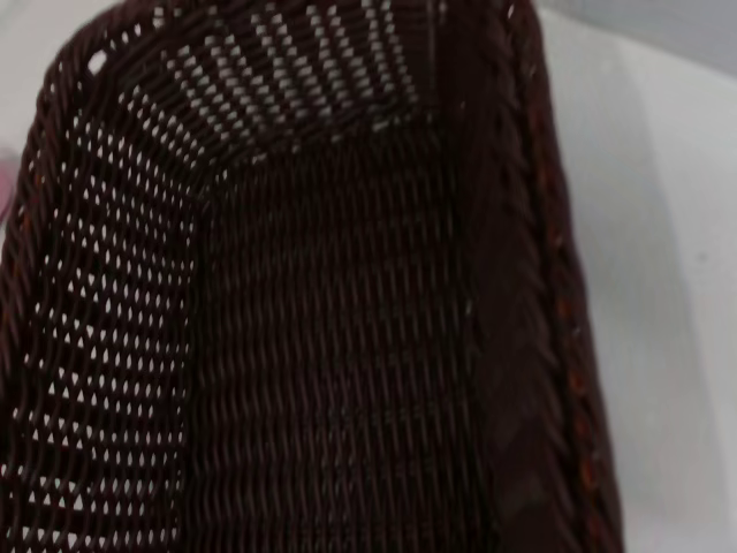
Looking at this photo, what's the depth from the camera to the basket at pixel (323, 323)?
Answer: 330 mm
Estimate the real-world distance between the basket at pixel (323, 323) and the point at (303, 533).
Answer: 93 mm
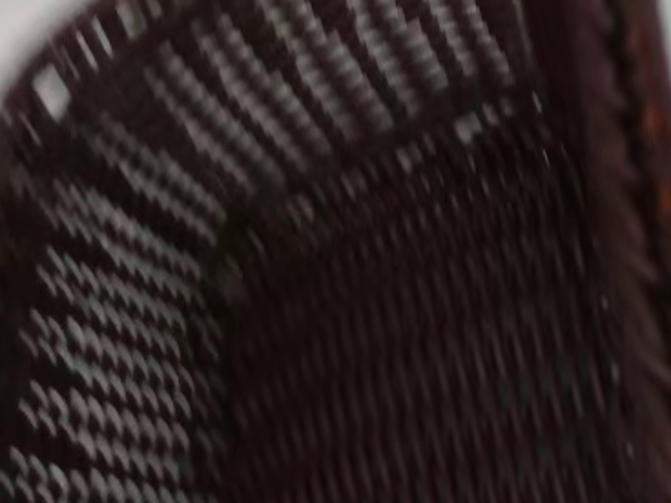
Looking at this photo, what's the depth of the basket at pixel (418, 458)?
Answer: 350 mm
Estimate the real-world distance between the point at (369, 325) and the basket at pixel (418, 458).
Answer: 56 mm
